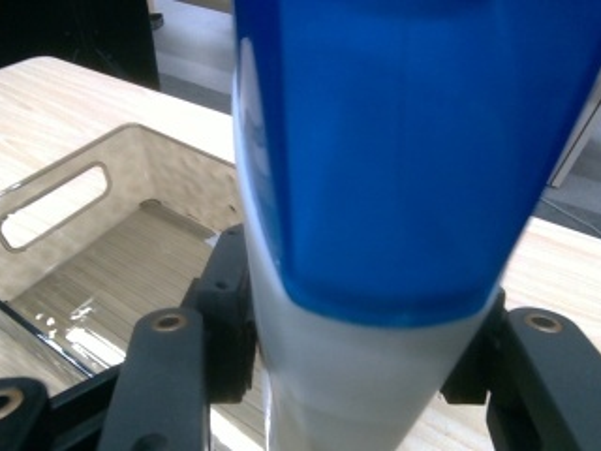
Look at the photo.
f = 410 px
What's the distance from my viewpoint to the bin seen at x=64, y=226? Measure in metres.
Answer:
0.294
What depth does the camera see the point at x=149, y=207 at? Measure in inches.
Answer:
13.9
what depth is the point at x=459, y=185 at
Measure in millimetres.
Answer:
47
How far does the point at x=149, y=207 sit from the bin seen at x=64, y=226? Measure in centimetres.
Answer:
7.4
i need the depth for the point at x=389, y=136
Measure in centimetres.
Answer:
4.4
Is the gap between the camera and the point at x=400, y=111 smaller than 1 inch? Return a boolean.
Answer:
False
